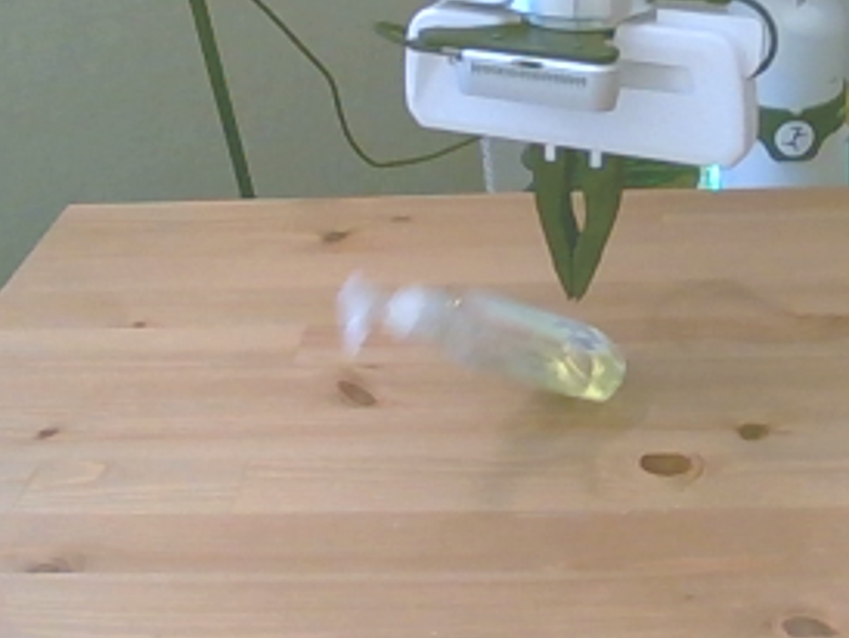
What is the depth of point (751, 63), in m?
0.634
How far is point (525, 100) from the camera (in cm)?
67.2
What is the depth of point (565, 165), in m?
0.689
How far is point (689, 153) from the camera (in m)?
0.652
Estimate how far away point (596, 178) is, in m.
0.685
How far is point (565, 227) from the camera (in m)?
0.706
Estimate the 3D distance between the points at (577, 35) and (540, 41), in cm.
2.1
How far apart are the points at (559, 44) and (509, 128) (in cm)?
6.8
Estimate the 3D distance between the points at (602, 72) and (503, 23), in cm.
5.9
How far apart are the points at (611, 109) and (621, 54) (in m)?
0.031
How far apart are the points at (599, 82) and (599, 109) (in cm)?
1.6
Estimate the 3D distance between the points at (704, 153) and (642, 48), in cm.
6.5
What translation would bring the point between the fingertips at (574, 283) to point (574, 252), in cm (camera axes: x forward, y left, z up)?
-2.3, -0.1, 1.8
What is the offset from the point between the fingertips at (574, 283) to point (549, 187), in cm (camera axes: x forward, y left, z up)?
-3.6, 1.3, 5.5
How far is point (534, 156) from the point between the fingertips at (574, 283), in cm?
8.6
